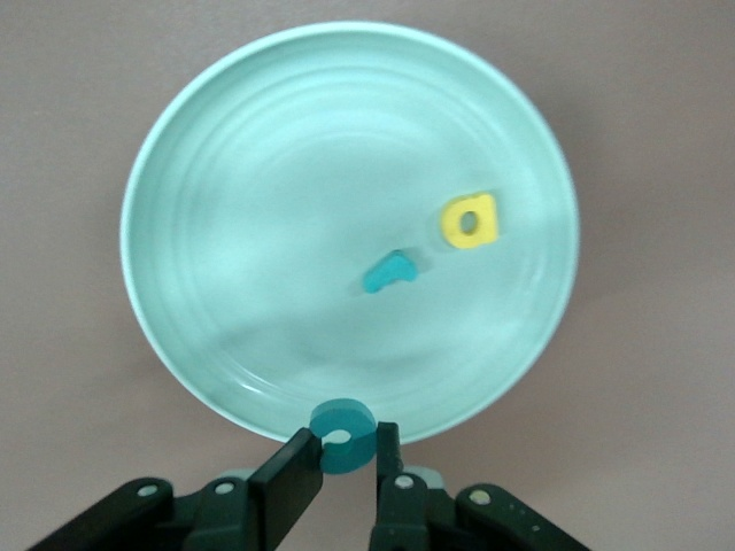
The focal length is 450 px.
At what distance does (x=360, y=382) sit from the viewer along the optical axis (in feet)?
0.783

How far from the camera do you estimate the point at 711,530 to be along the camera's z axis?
32.0 cm

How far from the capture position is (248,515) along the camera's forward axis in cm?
10.1

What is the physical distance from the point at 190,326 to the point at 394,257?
0.102m

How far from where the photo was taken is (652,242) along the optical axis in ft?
0.753

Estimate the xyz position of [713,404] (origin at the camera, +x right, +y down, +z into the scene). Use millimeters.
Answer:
(213, 77, 275)

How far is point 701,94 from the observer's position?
203 millimetres

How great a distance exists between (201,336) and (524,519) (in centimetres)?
16.6

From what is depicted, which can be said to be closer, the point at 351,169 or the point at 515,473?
the point at 351,169

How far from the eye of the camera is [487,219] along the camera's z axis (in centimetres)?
20.6

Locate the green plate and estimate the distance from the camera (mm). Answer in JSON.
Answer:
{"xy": [231, 172], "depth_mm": 195}

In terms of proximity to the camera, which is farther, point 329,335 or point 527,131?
point 329,335

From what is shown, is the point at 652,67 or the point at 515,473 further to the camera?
the point at 515,473

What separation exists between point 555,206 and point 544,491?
0.202 metres

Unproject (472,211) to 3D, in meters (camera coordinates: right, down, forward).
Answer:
(0.047, -0.032, 0.206)

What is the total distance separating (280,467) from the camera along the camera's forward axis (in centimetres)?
12.7

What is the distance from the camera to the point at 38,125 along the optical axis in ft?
0.613

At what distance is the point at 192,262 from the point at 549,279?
0.546ft
